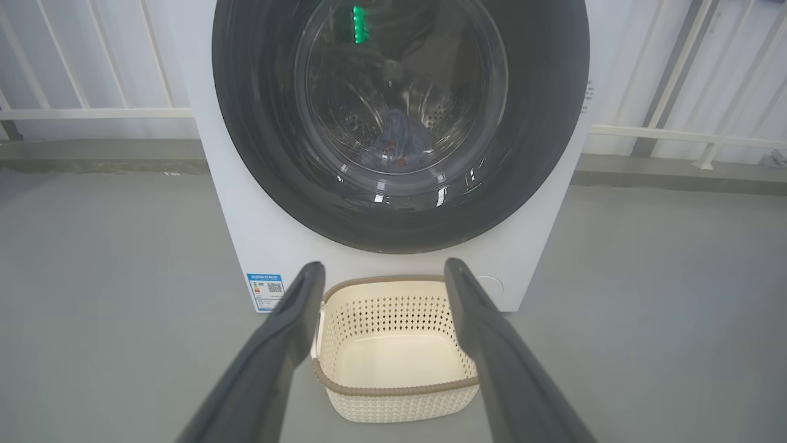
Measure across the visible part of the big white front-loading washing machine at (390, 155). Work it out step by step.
Real span: about 56.3 cm
Edge pixels: (206, 155), (578, 155)
Apparent span = 578 - 206 = 372 px
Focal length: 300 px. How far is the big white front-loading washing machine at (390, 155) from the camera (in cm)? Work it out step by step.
Distance = focal length * real span / apparent span = 300 * 56.3 / 372 = 45.4 cm
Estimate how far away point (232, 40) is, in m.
0.337
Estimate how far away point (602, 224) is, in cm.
102.3
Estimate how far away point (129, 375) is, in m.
0.507
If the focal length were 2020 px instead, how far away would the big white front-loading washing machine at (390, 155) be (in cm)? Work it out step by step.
Distance = focal length * real span / apparent span = 2020 * 56.3 / 372 = 305.7 cm
